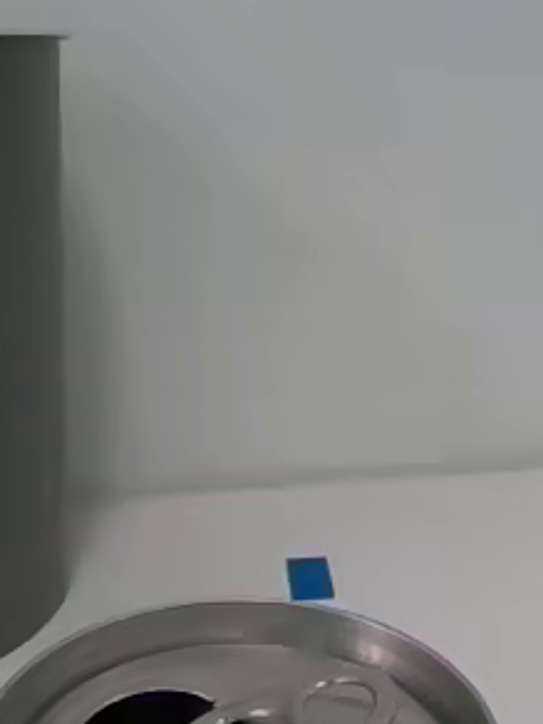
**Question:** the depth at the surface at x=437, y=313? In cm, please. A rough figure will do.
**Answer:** roughly 52 cm

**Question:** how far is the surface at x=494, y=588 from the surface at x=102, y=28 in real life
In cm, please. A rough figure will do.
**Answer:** roughly 31 cm

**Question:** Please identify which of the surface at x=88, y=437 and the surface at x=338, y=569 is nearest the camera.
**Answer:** the surface at x=338, y=569

